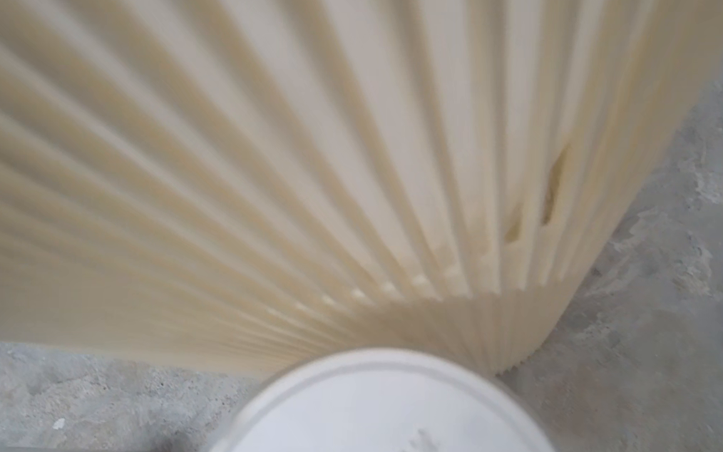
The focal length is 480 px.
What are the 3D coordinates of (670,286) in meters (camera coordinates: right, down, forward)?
(0.167, 0.031, 0.251)

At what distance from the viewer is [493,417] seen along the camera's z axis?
7.1 cm

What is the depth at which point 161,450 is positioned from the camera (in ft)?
1.00

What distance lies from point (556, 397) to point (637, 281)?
0.247 feet

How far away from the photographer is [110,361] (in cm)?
34.2

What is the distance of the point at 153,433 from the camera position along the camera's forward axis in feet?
1.02

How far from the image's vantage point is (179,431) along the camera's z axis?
306 mm

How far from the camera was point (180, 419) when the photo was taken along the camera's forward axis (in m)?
0.31

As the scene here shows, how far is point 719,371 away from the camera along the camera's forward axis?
22.9cm

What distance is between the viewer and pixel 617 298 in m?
0.26

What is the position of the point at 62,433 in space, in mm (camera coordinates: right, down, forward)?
(-202, 132, 331)

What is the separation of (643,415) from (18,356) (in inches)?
16.55

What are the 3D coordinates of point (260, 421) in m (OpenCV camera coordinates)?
(-0.015, 0.028, 0.074)

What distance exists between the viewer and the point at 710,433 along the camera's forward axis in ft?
0.72
